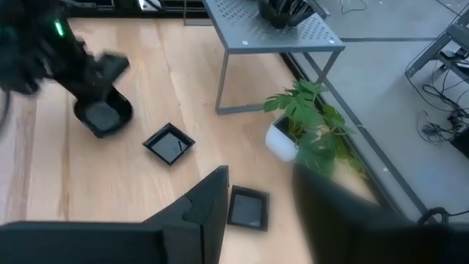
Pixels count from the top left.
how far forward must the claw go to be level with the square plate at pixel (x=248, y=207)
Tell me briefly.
0.21 meters forward.
